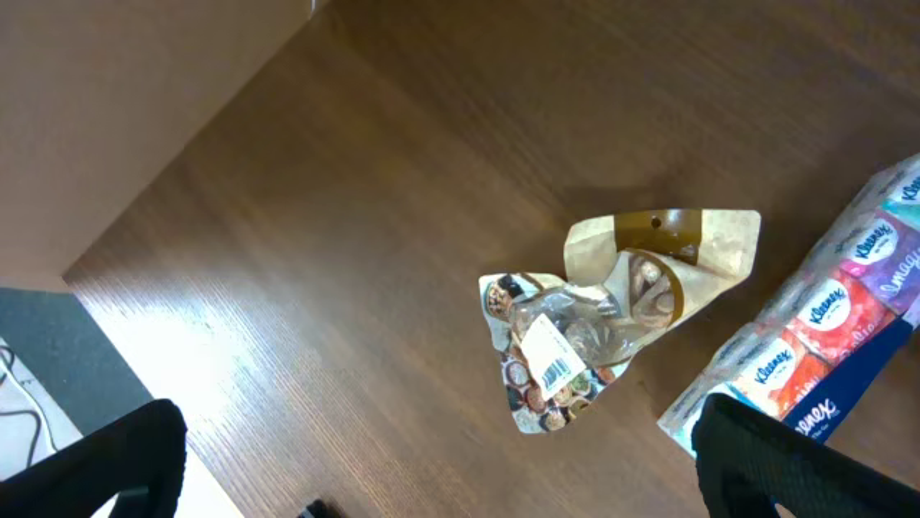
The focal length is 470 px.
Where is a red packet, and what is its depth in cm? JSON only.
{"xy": [841, 317], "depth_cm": 31.0}
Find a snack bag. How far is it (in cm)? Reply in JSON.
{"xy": [656, 259], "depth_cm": 34.9}
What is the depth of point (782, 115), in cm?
40.1
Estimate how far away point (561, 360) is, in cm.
32.5
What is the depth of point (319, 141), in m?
0.464
